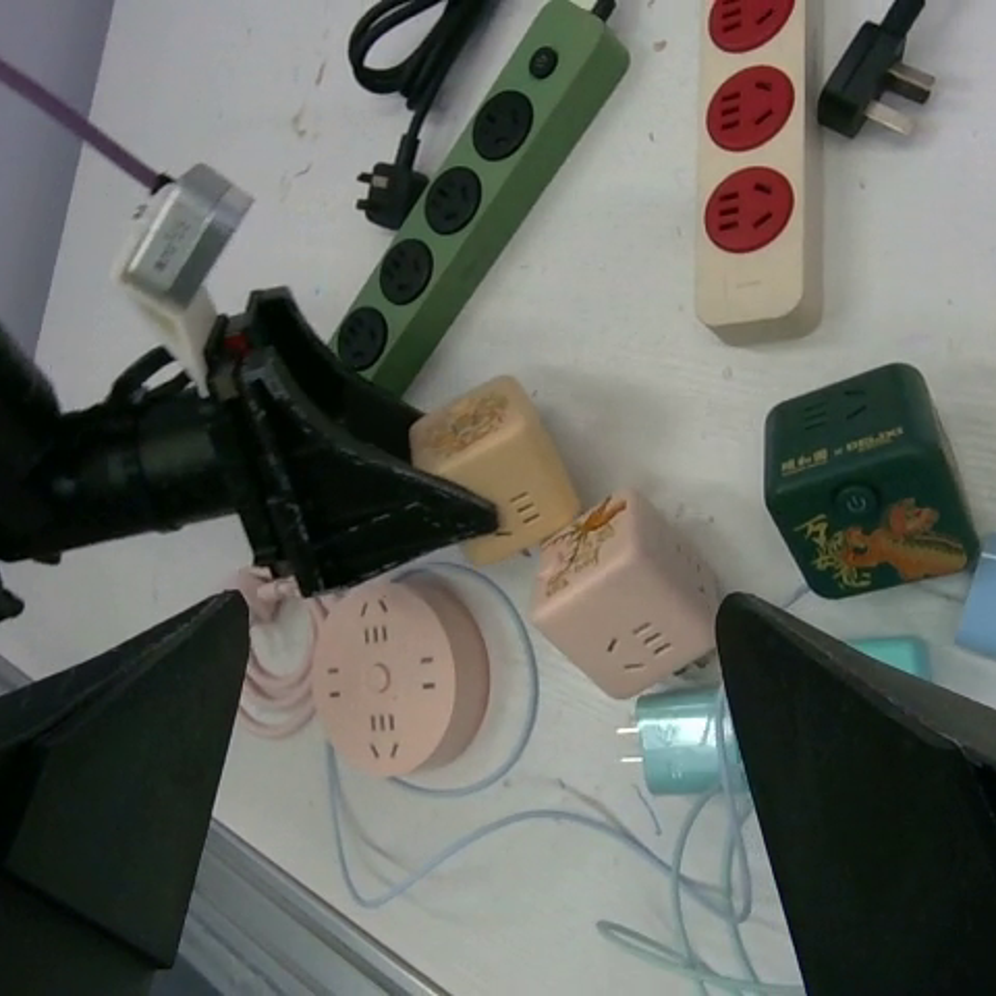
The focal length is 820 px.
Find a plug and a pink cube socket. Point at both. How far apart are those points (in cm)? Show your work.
Plug: pixel (872, 67), depth ≈ 31.0 cm
Pink cube socket: pixel (623, 592), depth ≈ 30.6 cm
Offset in the image plane ≈ 22.3 cm
Depth offset = 31.0 - 30.6 = 0.4 cm
Distance = √(offset in the image plane² + depth offset²) = √(22.3² + 0.4²) = 22.3 cm
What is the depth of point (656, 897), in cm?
35.7
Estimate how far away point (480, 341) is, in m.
0.444
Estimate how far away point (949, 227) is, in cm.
31.8
